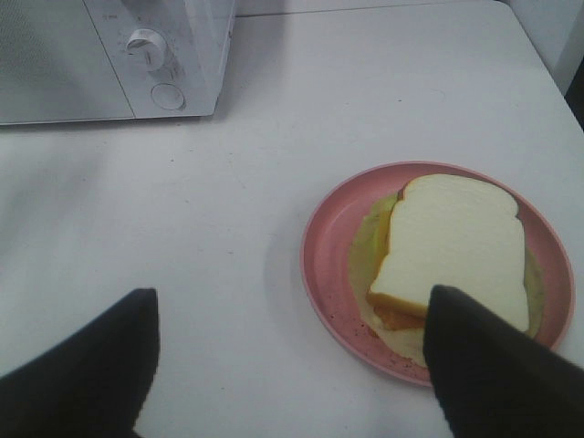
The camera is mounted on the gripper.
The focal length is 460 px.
Kindly provide the distance between the sandwich near (456, 245) and the round pink plate near (321, 238).
116 mm.
How much farther into the scene does the sandwich near (456, 245) lie than the surface at (478, 412)?
255 mm.
Say the depth of the round pink plate near (321, 238).
410 mm.
Is the surface at (29, 323) nearer to the point the photo was taken from than the surface at (223, 166)? (Y/N)
Y.
Ranking the surface at (413, 364) and the surface at (482, 120) by distance from the camera, which comes out farther?
The surface at (482, 120).
camera to the surface at (495, 182) distance pls
432 mm.
What's the depth of the surface at (579, 150) in this frame?
475 mm.
